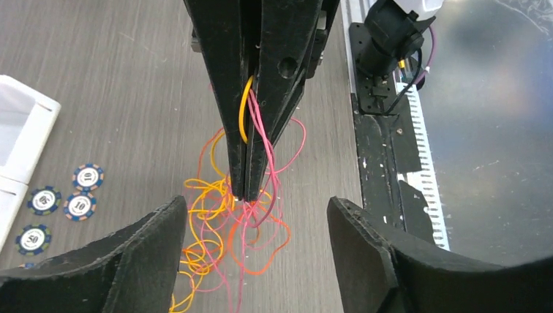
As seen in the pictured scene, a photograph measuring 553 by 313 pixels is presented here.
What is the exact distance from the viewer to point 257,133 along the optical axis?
15.5cm

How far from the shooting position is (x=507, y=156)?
0.56 meters

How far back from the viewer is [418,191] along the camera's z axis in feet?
1.65

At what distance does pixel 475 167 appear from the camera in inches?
21.20

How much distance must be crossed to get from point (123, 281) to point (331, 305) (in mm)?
395

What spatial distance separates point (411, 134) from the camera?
54.3 centimetres

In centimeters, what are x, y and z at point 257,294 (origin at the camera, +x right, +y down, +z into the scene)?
(-2.5, 18.1, 40.8)

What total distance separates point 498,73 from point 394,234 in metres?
0.70

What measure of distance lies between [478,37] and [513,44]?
78mm

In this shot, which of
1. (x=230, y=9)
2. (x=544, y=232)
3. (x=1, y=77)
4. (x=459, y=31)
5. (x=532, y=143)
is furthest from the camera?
(x=459, y=31)

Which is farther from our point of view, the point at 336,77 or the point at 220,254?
the point at 336,77

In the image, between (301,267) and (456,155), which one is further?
(456,155)

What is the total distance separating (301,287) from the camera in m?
0.42

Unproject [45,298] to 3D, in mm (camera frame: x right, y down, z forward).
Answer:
(-38, 23, 50)

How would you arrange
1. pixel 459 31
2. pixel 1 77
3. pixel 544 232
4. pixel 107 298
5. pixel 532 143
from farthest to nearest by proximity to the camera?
1. pixel 459 31
2. pixel 532 143
3. pixel 544 232
4. pixel 1 77
5. pixel 107 298

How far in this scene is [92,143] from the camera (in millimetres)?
450

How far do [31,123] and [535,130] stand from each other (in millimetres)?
821

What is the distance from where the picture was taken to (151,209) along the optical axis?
0.43 metres

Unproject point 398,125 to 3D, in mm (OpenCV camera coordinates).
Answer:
(208, -53, 548)

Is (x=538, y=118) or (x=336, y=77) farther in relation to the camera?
(x=538, y=118)

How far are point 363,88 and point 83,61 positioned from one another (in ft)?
1.54

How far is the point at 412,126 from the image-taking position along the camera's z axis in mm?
550
